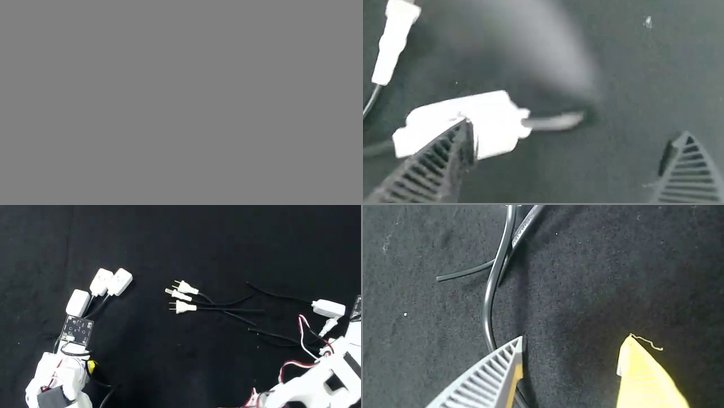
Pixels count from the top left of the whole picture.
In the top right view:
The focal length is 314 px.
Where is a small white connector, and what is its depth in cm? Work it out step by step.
Position in the image: (394, 39)
Opposite edges: (371, 79), (406, 1)
Size in the image = √((406 - 371)² + (79 - 1)²) = 85 px
Real size ≈ 4.4 cm
Distance = focal length × real size / size in the image = 314 × 4.4 / 85 = 16.3 cm
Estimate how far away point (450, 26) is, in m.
0.171
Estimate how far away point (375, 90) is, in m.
0.153
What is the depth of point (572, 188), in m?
0.189
